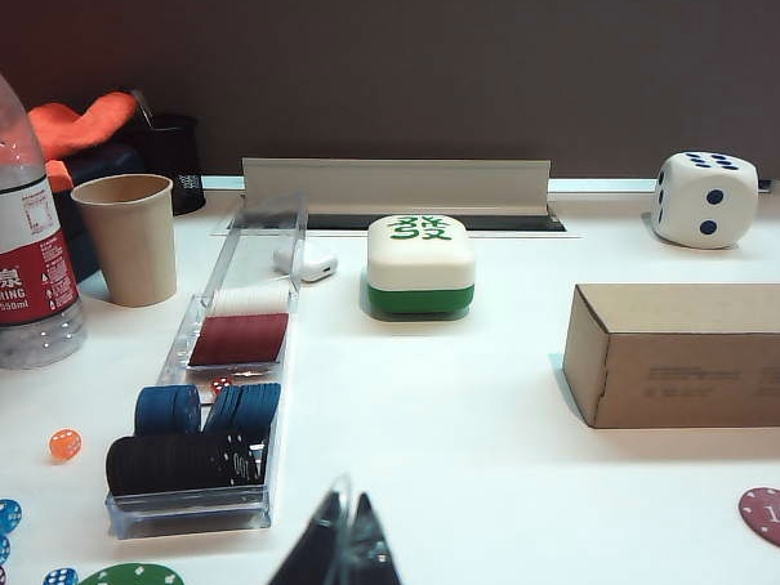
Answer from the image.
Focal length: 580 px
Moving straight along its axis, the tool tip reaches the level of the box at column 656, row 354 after 21 cm.
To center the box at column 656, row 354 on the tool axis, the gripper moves 15 cm right and 12 cm down.
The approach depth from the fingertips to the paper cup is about 34 cm.
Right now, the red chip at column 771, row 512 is 30 cm from the gripper tips.
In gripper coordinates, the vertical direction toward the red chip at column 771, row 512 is down.
